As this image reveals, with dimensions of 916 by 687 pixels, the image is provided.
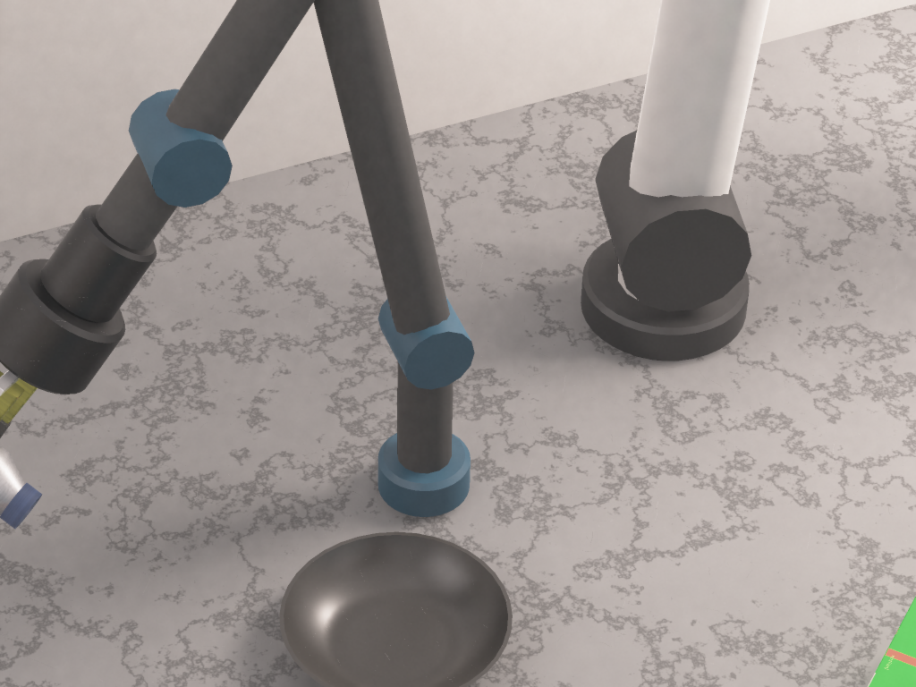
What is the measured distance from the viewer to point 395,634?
177.7 cm

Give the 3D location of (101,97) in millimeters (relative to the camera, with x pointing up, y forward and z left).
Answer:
(201, 2057, 291)

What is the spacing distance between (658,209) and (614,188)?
0.211 feet

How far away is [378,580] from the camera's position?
1.809 m

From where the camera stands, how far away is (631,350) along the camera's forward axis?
78.89 inches

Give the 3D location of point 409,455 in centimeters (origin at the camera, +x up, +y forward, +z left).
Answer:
(-8.2, 184.9, 3.6)

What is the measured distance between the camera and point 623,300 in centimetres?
200.9

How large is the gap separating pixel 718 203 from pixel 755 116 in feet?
1.129

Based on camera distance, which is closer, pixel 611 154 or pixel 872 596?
pixel 872 596

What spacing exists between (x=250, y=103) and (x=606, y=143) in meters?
0.322

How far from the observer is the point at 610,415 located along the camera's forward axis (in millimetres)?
1958

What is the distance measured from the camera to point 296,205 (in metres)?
2.149

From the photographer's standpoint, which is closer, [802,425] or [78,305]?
[78,305]

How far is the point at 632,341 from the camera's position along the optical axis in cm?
199.7

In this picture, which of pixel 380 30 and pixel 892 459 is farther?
pixel 892 459

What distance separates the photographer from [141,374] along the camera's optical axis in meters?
1.983

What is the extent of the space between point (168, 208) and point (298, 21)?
152 mm
